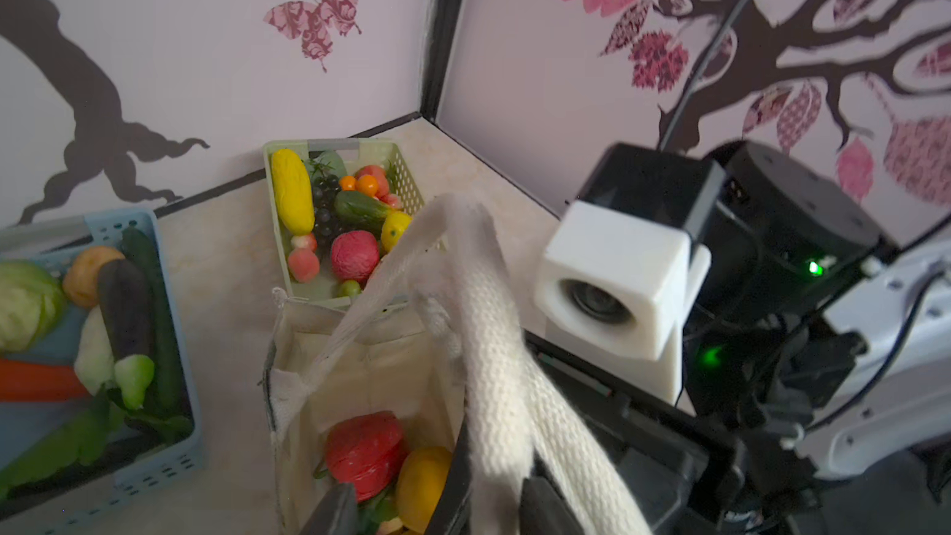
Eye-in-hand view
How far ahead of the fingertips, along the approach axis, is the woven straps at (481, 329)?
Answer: 26 mm more.
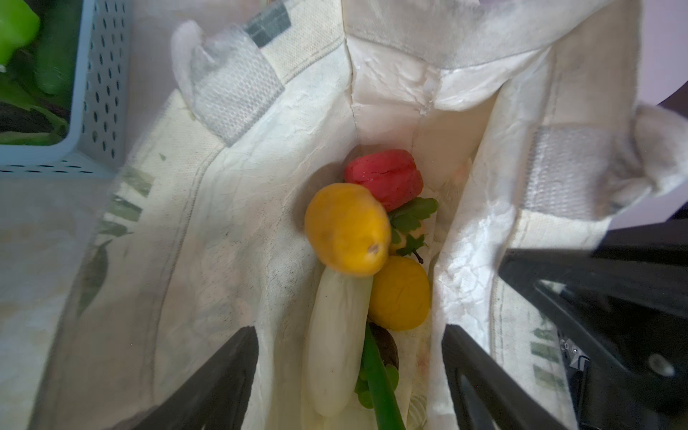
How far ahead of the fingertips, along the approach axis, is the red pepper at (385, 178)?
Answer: 143 mm more.
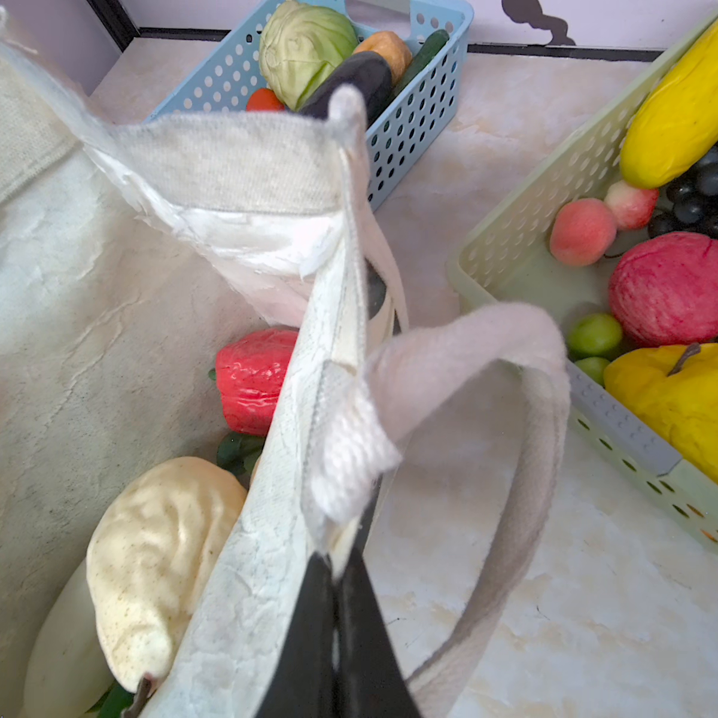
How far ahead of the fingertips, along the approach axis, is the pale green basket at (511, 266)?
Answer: 227 mm more.
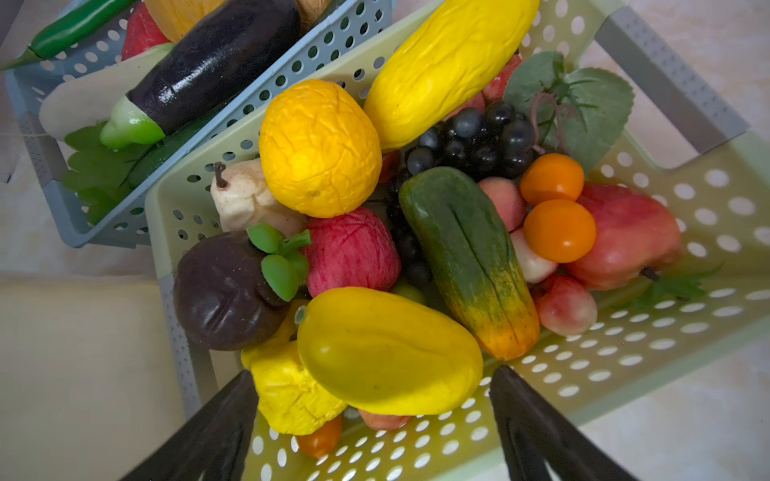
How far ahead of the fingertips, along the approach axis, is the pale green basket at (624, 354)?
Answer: 24 mm more.
